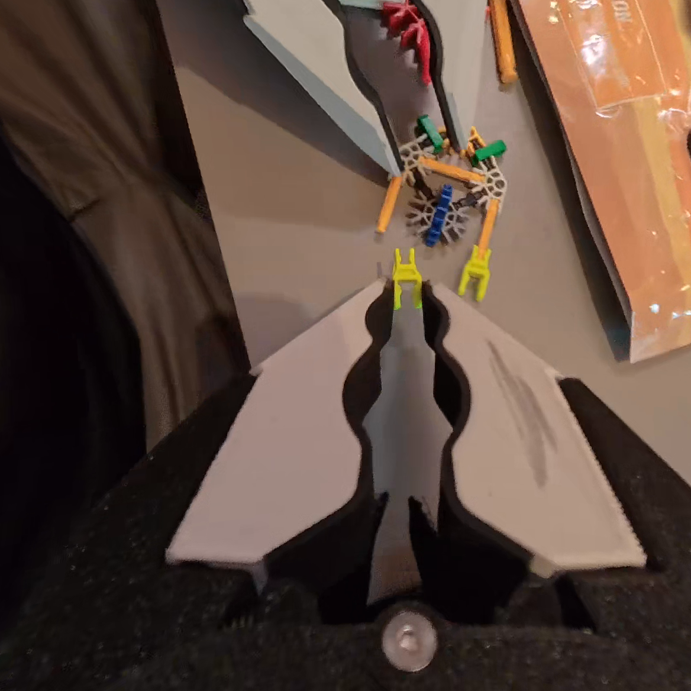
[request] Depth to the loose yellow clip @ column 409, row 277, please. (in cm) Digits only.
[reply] 15.1
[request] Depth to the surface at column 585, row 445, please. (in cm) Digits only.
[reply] 7.6
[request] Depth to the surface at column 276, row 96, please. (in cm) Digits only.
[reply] 18.5
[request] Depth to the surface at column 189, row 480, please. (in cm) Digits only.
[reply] 7.8
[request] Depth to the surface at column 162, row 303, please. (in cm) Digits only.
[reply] 28.2
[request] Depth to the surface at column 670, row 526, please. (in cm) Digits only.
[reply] 6.2
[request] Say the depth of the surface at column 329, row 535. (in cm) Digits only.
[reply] 6.9
